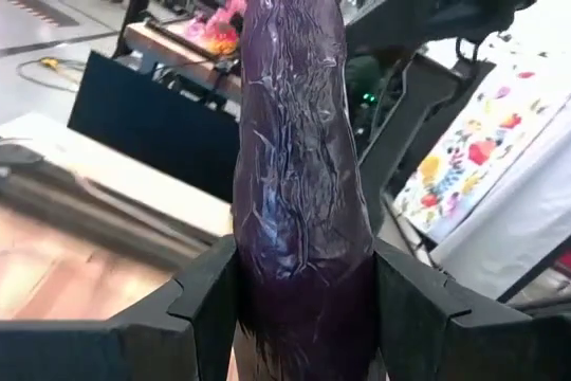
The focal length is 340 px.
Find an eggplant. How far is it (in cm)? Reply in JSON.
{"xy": [301, 180], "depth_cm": 8.4}
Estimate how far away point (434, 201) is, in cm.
323.9
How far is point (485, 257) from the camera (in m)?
2.513
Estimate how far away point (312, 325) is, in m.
0.082
